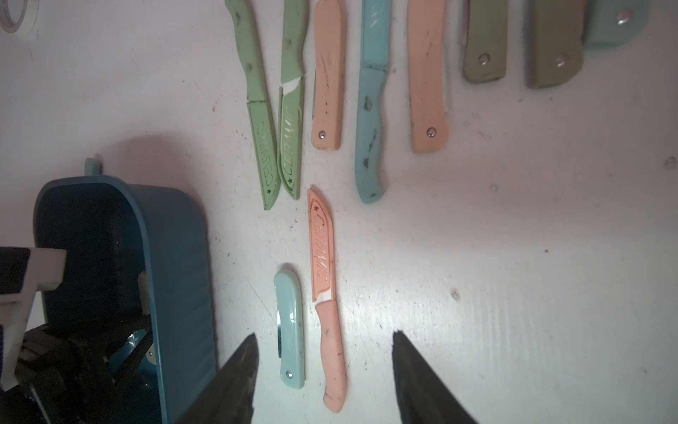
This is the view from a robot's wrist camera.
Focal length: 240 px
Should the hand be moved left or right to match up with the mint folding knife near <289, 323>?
left
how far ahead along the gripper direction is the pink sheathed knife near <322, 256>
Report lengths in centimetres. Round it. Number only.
10
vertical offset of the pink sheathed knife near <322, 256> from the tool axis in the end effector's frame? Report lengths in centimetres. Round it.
down by 3
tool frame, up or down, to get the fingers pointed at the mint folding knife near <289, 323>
down
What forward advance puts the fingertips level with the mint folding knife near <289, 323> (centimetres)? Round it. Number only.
8
